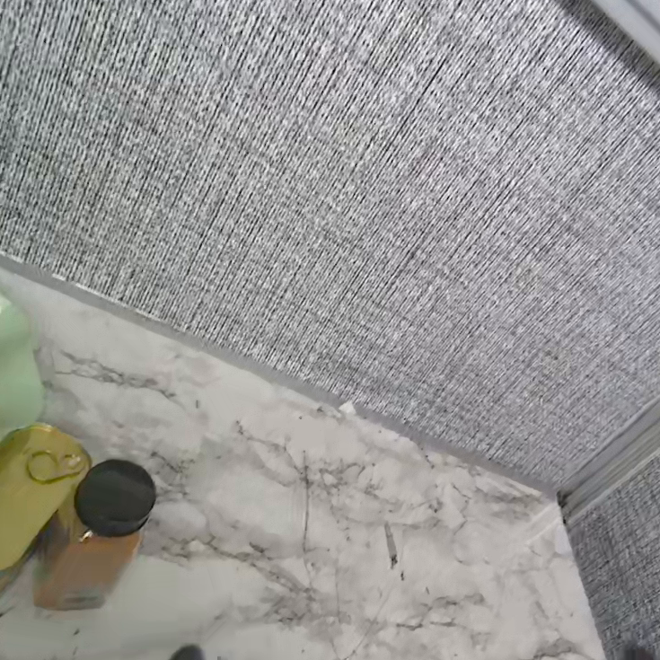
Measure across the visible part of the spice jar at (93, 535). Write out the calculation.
Physical size ≈ 11.0 cm
Endpoints: (45, 607), (140, 466)
Size in the image = √((140 - 45)² + (607 - 466)²) = 170 px
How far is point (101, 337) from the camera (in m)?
0.540
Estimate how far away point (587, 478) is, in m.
0.852
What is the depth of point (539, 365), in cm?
73.7
